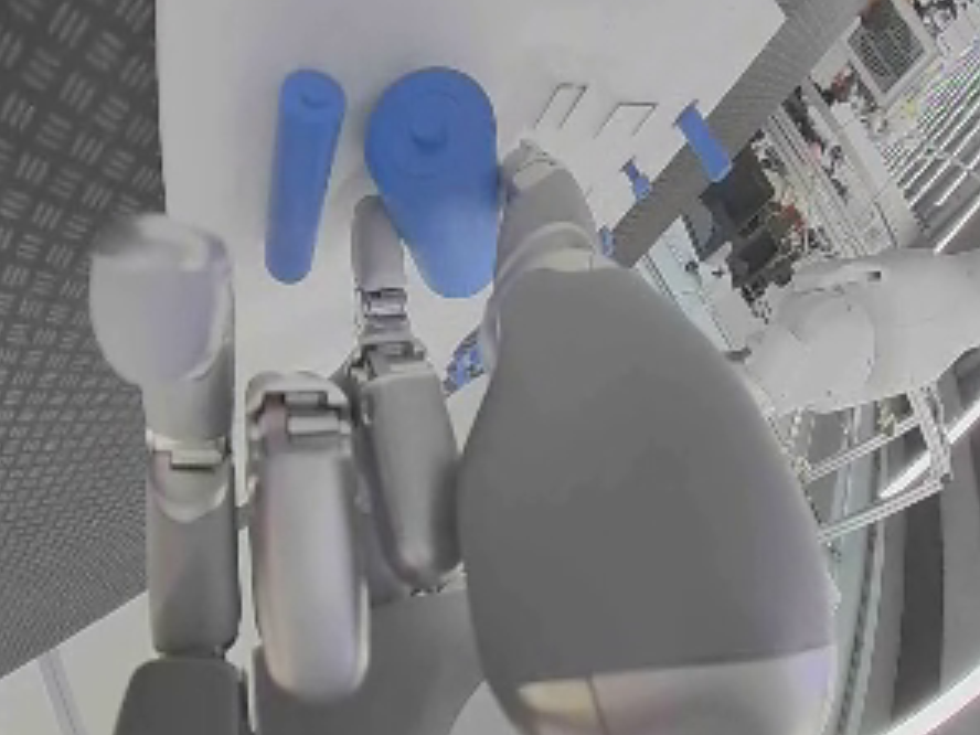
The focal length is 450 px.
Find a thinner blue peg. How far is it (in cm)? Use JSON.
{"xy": [302, 177], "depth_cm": 8.9}
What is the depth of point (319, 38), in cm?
8.3
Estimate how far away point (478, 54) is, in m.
0.117
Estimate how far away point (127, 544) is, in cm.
22.8
